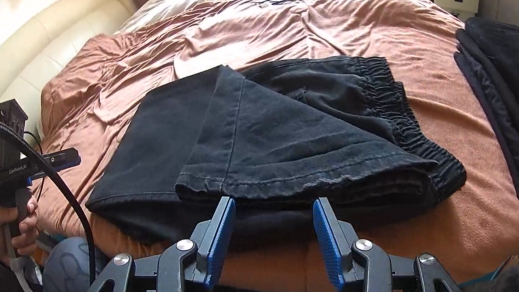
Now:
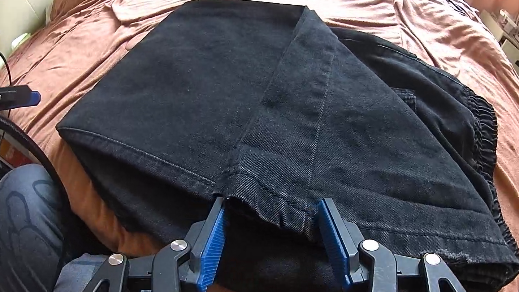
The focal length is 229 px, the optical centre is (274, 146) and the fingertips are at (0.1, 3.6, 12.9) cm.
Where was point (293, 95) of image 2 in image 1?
[216, 130]
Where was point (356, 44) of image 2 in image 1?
[261, 75]
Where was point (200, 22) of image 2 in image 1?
[160, 105]
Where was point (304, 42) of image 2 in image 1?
[220, 93]
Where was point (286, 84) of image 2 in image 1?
[212, 125]
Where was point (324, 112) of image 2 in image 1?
[235, 132]
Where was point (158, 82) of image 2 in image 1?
[144, 154]
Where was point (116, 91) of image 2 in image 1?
[119, 170]
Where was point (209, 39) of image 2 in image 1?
[168, 115]
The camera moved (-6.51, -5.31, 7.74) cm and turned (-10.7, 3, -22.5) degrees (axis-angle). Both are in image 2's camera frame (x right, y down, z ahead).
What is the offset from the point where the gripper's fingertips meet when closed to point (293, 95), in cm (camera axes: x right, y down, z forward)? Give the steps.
In image 1: (216, 130)
Lens distortion: small
Without the rotation = (216, 130) rotated by (10.7, -3, 22.5) degrees = (220, 62)
Parallax in x = 220 - 293 = -73 px
Pixels from centre = 220 - 274 = -54 px
Depth = (focal length · move right - pixels from centre · move ahead) / parallax = (229 · (-6.51) - (-54) · 7.74) / (-73) = (-1490.79 - (-417.96)) / (-73) = -1072.83 / (-73) = 14.7 cm
Right of the camera = (x - centre x) · depth / focal length = (293 - 274) · 14.7 / 229 = 1.2 cm
Down from the camera = (y - centre y) · depth / focal length = (95 - 146) · 14.7 / 229 = -3.3 cm
From the fingertips = (right, down, depth) - fingertips = (1.2, -3.3, 14.7) - (0.1, 3.6, 12.9) = (1.1, -6.9, 1.8) cm
Would the fingertips close on that exact spot? no
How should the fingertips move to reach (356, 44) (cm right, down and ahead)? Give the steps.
In image 1: (261, 75)
Lens distortion: too large to triangulate
Depth ≈ 20.8 cm
Right of the camera ≈ 8.4 cm
Down from the camera ≈ -10.4 cm
From the fingertips = (right, down, depth) - fingertips = (8.4, -10.4, 20.8) - (0.1, 3.6, 12.9) = (8.3, -14.0, 7.9) cm
Would the fingertips close on that exact spot? no
